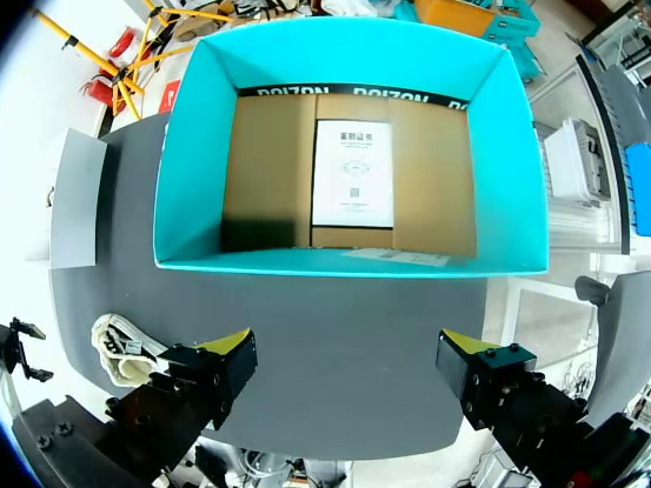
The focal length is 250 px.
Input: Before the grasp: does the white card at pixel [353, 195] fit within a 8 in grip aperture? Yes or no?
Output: yes
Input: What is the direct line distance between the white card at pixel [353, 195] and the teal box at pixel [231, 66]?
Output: 10.7 in
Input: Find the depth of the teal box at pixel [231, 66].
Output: 10.0 in
